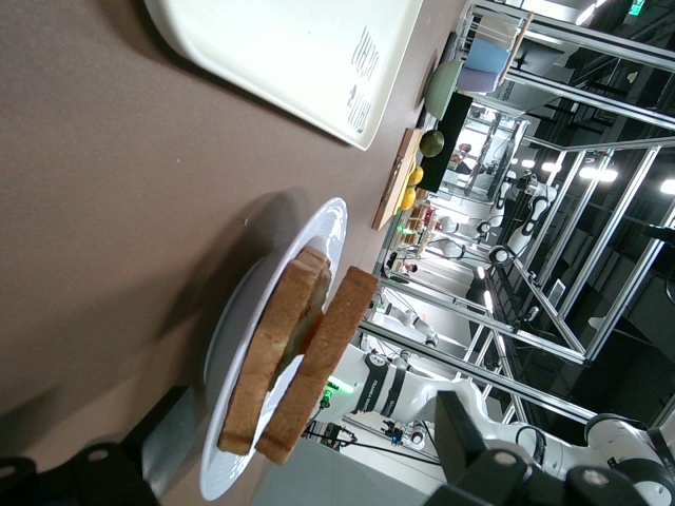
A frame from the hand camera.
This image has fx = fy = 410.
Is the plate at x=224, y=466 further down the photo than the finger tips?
yes

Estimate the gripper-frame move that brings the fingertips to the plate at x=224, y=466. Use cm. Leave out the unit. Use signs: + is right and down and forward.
-7, 8, 9

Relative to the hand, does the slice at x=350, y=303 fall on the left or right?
right

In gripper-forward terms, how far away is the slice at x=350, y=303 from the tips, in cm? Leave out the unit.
6

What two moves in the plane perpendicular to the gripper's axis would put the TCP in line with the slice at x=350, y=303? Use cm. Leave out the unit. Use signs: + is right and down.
2, -3

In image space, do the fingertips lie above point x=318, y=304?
no

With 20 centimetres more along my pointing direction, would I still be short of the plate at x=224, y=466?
no

